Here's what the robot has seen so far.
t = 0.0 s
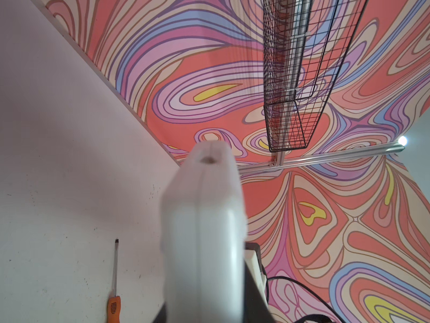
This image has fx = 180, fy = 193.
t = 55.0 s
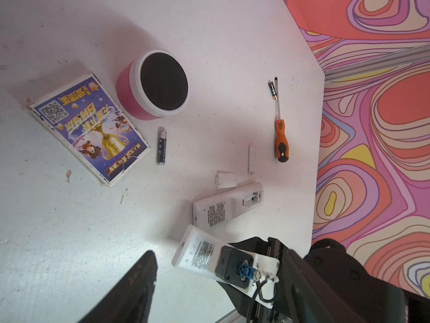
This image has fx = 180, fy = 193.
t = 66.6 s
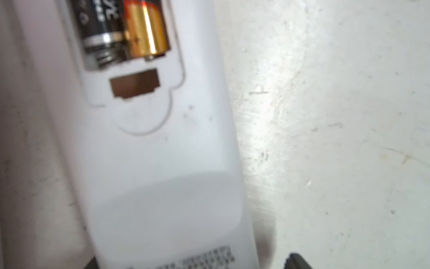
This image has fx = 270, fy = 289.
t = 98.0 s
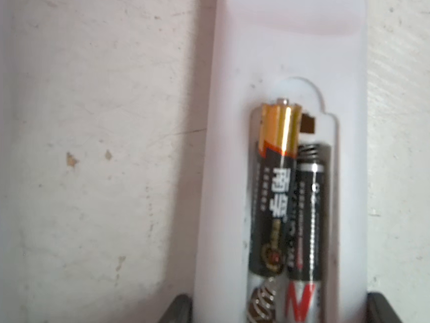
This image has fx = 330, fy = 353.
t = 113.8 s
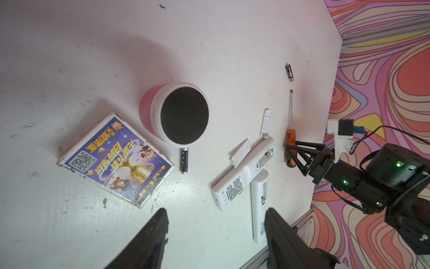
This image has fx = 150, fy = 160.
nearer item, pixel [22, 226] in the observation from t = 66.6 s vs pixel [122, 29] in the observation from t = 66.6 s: pixel [122, 29] in the observation from t = 66.6 s
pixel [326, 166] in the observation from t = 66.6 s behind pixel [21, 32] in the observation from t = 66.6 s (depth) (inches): 1.2
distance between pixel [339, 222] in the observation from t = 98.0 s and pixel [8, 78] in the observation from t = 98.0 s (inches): 3.8
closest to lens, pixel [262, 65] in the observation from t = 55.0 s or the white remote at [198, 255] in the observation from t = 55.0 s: white remote at [198, 255] in the observation from t = 55.0 s
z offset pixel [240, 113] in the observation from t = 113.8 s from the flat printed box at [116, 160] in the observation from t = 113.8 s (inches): 5.4
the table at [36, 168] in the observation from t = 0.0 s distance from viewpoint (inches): 10.5
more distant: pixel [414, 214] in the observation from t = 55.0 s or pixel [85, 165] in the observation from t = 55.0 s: pixel [414, 214] in the observation from t = 55.0 s
